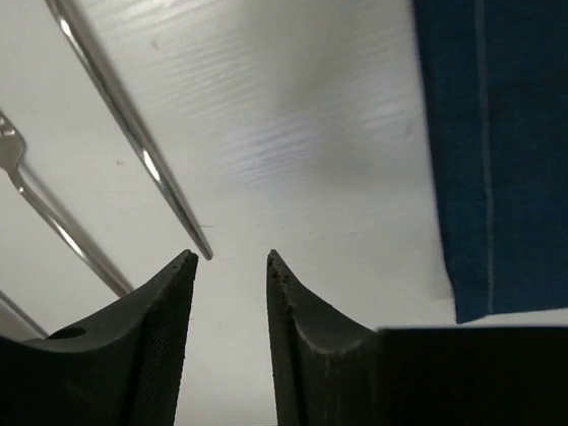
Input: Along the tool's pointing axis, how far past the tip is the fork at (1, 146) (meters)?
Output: 0.074 meters.
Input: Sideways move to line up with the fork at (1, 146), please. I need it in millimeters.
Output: 121 millimeters left.
